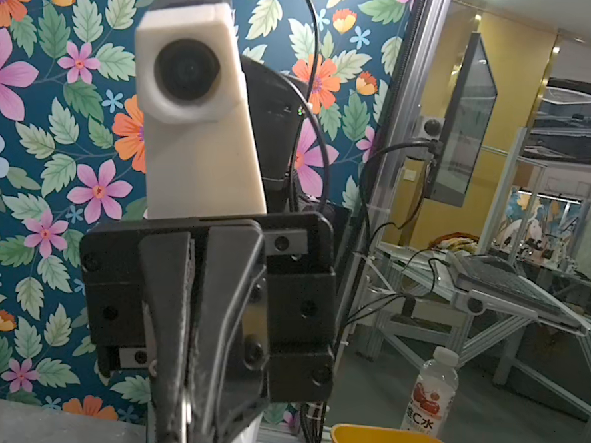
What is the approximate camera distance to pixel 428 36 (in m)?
0.774

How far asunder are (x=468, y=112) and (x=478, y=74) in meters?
0.049

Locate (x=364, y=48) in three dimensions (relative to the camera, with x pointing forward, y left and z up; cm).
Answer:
(76.9, -10.4, 26.4)

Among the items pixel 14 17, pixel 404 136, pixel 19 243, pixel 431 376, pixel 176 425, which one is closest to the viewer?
pixel 176 425

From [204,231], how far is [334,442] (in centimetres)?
66.4

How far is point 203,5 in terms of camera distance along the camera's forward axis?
0.482ft

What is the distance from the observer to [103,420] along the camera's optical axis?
0.679 meters

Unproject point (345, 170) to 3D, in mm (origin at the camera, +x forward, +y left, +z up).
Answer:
(800, -75, 81)

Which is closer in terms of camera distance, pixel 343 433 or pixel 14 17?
pixel 14 17

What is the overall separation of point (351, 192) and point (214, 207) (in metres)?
0.628

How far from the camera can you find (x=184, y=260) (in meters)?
0.159

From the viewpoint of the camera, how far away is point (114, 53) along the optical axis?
647 millimetres

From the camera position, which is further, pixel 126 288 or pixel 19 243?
pixel 19 243

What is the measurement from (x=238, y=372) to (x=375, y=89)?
69.0cm

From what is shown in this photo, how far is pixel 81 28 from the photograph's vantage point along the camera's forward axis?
0.624 metres

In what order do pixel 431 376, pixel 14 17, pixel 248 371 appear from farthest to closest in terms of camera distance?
pixel 431 376 > pixel 14 17 > pixel 248 371

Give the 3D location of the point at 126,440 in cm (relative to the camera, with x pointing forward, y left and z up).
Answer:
(65.9, 26.3, -31.7)

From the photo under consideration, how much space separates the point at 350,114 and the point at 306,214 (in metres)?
0.615

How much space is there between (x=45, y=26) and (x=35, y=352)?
19.77 inches

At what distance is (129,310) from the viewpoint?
17.9 cm

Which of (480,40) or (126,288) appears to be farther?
(480,40)

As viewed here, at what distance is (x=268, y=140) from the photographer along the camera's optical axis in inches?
9.80

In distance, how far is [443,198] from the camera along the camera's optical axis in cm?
74.3
